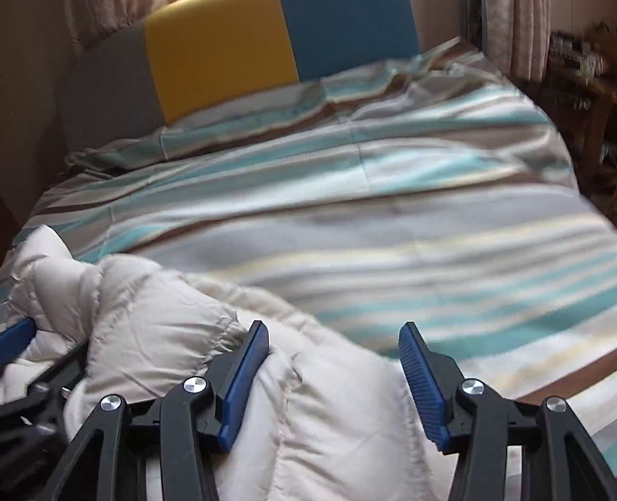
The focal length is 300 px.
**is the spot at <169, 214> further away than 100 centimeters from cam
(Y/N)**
N

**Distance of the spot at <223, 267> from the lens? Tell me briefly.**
Looks like 26.6 centimeters.

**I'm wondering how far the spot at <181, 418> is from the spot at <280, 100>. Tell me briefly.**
About 81.2 centimeters.

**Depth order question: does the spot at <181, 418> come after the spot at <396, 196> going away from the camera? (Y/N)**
N

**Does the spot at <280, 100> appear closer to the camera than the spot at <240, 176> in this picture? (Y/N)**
N

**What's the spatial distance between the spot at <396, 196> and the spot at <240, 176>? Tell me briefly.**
27.4 centimeters

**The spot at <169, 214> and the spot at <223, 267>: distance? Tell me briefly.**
23.1 centimeters or so.

